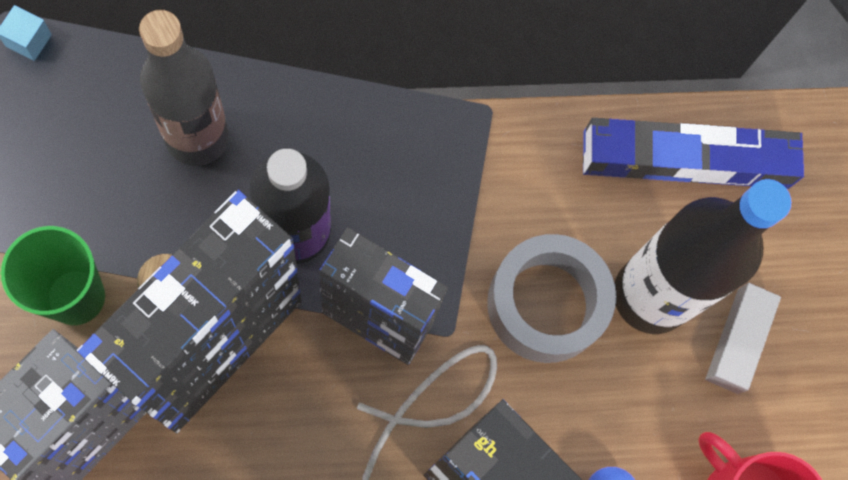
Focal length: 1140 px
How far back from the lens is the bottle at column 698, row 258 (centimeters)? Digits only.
86.3

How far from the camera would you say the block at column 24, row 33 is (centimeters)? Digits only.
105.6

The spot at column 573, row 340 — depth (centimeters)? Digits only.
100.3

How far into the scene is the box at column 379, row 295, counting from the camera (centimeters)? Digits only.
87.5

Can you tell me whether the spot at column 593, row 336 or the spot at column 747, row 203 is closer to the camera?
spot at column 747, row 203

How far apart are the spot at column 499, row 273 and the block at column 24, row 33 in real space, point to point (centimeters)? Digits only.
49.2

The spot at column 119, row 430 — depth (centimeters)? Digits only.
97.1

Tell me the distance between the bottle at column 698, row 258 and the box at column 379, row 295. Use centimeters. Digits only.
24.4

